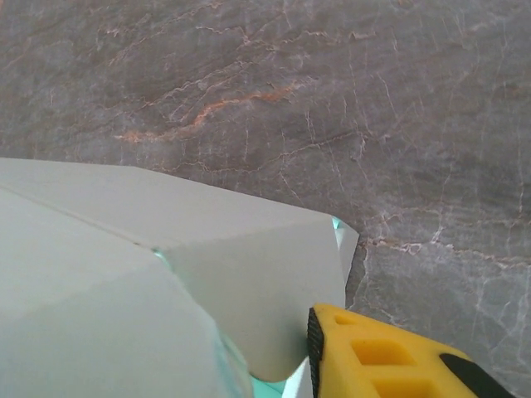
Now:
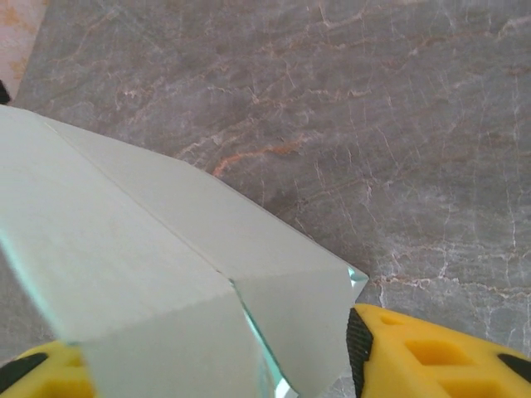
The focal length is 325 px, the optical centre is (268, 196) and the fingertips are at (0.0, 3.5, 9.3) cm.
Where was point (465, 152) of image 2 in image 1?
[475, 104]
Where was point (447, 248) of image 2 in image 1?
[444, 211]
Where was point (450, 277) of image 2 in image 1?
[443, 243]
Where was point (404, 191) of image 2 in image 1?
[402, 146]
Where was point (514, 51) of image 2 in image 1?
out of view
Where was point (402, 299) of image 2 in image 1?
[388, 265]
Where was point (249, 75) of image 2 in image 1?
[242, 14]
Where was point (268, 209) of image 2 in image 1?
[249, 162]
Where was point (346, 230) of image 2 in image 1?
[333, 186]
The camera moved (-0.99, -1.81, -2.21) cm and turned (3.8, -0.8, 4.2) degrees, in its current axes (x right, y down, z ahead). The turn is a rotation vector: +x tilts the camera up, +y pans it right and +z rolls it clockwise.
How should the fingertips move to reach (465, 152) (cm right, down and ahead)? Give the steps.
In image 1: (475, 104)
Lens distortion: small
Without the rotation = (475, 104) rotated by (-3.8, 0.8, -4.2) degrees = (471, 111)
Shift in y = 111 - 152 = -41 px
Pixels from centre = 111 - 196 = -85 px
Depth = (focal length · move down - pixels from centre · move ahead) / shift = (325 · (-1.81) - (-85) · (-2.21)) / (-41) = (-588.25 - 187.85) / (-41) = -776.1 / (-41) = 18.9 cm
Right of the camera = (x - centre x) · depth / focal length = (465 - 268) · 18.9 / 325 = 11.5 cm
Down from the camera = (y - centre y) · depth / focal length = (152 - 196) · 18.9 / 325 = -2.6 cm
From the fingertips = (right, down, depth) - fingertips = (11.5, -2.6, 18.9) - (0.0, 3.5, 9.3) = (11.5, -6.1, 9.6) cm
If I closed now, would that point be between the fingertips? no
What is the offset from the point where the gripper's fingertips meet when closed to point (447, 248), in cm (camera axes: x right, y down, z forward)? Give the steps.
In image 1: (444, 211)
Lens distortion: small
Without the rotation = (444, 211) rotated by (-3.8, 0.8, -4.2) degrees = (452, 220)
Shift in y = 220 - 248 = -28 px
Pixels from centre = 220 - 196 = 24 px
Depth = (focal length · move down - pixels from centre · move ahead) / shift = (325 · (-1.81) - 24 · (-2.21)) / (-28) = (-588.25 - (-53.04)) / (-28) = -535.21 / (-28) = 19.1 cm
Right of the camera = (x - centre x) · depth / focal length = (447 - 268) · 19.1 / 325 = 10.5 cm
Down from the camera = (y - centre y) · depth / focal length = (248 - 196) · 19.1 / 325 = 3.1 cm
From the fingertips = (right, down, depth) - fingertips = (10.5, 3.1, 19.1) - (0.0, 3.5, 9.3) = (10.5, -0.4, 9.8) cm
If I closed now, would that point be between the fingertips? no
